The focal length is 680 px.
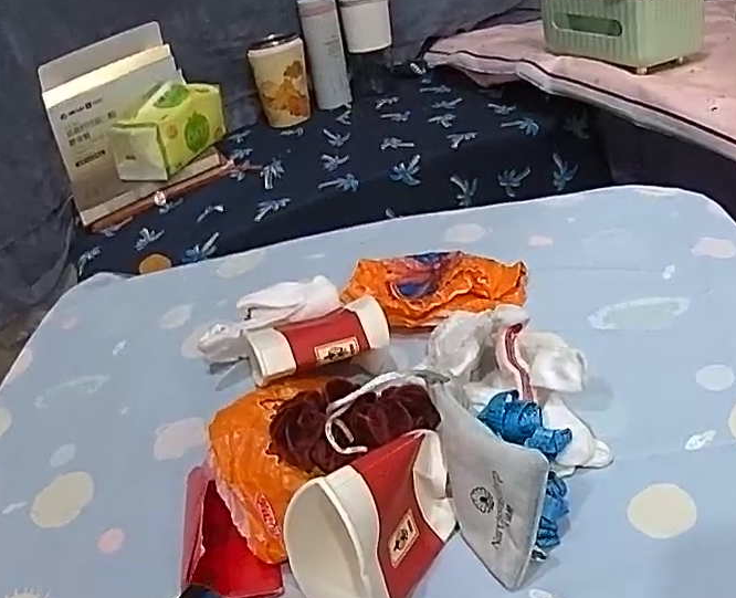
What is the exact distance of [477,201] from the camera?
89.9cm

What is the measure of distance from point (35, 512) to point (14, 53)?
2.456 ft

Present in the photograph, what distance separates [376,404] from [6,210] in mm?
840

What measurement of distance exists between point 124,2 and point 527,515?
0.974 meters

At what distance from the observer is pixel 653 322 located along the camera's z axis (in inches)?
16.78

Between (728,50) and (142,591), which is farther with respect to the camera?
(728,50)

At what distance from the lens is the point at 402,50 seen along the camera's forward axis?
114.0cm

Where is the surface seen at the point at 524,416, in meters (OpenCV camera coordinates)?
(0.077, 0.058, 0.328)

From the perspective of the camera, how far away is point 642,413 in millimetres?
360

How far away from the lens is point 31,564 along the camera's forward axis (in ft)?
1.220

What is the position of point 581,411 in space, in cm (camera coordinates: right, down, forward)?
(12.2, 6.4, 37.3)

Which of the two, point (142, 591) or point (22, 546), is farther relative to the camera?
point (22, 546)

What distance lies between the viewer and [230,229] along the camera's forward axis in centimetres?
76.8

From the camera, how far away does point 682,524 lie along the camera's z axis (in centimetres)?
29.1

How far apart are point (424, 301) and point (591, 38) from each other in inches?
21.11

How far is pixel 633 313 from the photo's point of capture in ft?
1.439

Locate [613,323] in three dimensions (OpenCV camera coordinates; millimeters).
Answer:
(164, 15, 435)

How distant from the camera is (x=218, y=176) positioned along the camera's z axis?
917mm

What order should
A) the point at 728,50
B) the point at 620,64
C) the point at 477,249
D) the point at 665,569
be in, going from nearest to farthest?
the point at 665,569 < the point at 477,249 < the point at 620,64 < the point at 728,50

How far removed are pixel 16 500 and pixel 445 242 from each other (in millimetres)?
398

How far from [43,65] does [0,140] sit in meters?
0.127

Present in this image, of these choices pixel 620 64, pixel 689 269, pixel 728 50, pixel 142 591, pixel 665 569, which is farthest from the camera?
pixel 728 50

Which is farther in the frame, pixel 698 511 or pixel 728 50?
pixel 728 50
